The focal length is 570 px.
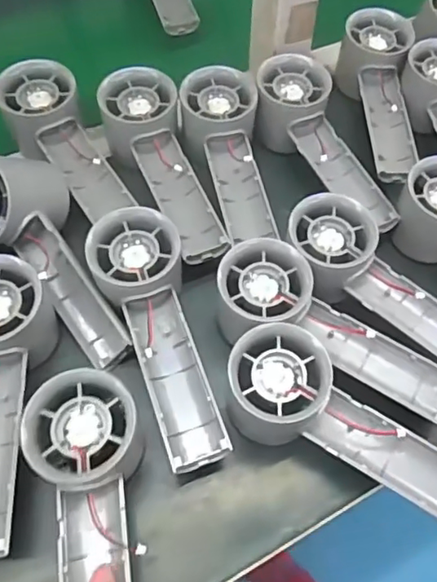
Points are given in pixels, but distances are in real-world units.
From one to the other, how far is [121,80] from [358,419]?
0.934ft

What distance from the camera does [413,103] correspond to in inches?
17.82

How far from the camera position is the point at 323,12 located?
684mm

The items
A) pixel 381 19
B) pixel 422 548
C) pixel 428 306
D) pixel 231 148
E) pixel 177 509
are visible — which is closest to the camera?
pixel 177 509

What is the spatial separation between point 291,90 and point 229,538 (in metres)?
0.32

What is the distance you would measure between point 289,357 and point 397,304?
0.09m

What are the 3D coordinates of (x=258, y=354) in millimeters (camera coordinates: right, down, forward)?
(23, 36, 330)

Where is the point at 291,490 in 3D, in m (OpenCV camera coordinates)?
(0.044, 0.118, 0.344)

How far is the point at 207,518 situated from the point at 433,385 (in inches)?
6.13

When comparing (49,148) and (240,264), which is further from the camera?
(49,148)

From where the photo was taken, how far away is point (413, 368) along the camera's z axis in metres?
0.35

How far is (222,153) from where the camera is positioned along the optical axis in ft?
1.39

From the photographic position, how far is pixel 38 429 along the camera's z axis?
306mm

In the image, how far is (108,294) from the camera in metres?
0.36

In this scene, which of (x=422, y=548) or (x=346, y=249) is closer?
(x=346, y=249)

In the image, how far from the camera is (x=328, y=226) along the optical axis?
37.6 cm

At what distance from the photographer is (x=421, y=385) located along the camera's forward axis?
349mm

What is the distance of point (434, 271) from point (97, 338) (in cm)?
24.5

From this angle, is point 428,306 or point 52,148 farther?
point 52,148

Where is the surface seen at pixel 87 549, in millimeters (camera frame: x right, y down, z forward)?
(-67, 133, 304)

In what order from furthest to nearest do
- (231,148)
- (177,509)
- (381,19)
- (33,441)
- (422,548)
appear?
(422,548) > (381,19) > (231,148) > (177,509) > (33,441)

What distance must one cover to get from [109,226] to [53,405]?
11.2 cm

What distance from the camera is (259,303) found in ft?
1.14
